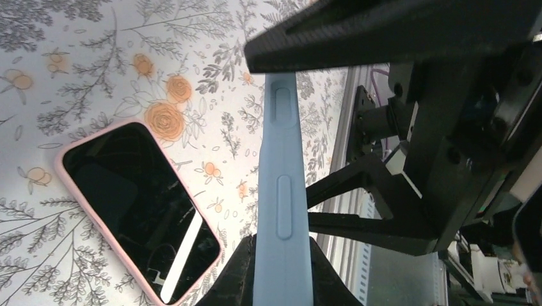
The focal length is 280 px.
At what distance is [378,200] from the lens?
162 millimetres

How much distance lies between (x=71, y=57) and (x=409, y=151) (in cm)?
25.4

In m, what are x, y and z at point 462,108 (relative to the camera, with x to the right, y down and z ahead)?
(0.079, -0.018, 0.112)

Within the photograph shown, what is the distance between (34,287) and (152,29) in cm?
23.4

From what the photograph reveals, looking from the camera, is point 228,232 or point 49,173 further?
point 228,232

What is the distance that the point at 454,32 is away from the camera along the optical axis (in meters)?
0.07

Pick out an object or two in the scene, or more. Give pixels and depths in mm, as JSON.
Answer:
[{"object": "light blue case", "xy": [281, 160], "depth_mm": 78}]

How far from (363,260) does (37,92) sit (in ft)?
1.58

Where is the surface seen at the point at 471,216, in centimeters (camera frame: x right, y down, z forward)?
(9.5, 3.0, 13.0)

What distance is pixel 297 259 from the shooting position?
0.06 m

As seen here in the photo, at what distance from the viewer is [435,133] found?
0.421ft

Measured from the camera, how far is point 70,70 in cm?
21.6

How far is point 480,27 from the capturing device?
0.07 metres

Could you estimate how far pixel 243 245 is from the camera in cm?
8.2

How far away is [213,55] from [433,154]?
0.27 metres

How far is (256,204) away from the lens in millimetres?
328

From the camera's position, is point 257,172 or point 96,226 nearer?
point 96,226

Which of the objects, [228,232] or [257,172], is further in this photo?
[257,172]
